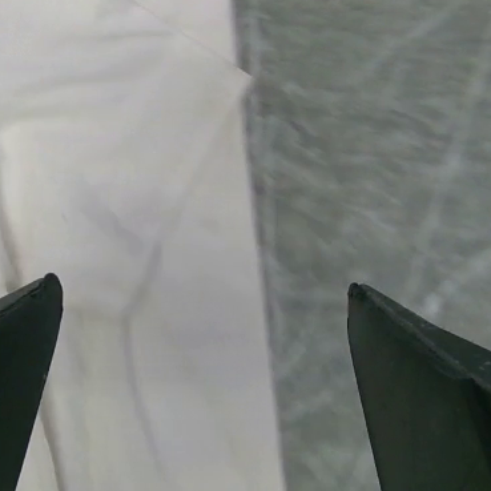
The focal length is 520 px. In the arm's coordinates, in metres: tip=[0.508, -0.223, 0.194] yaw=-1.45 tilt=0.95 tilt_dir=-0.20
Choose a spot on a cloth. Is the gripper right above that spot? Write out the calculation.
Cloth: at (21, 84)
Going straight down, the gripper lands at: (99, 261)
Offset right in the picture ~ -0.044 m
Offset up in the picture ~ 0.099 m
Picture right, in the arm's axes = (cos(yaw), sin(yaw)) = (cos(-1.45), sin(-1.45)) = (0.121, -0.993)
Picture up, in the arm's axes = (-sin(yaw), cos(yaw)) = (0.993, 0.121)
Move = offset right * picture right + offset up * picture up = -0.044 * (0.121, -0.993) + 0.099 * (0.993, 0.121) = (0.093, 0.056) m
Goal = tip + move = (0.508, -0.223) + (0.093, 0.056) = (0.601, -0.167) m
Length of the move = sqrt(0.093**2 + 0.056**2) = 0.109 m
Lined up (within 0.02 m)? 0.109 >= 0.02, so no
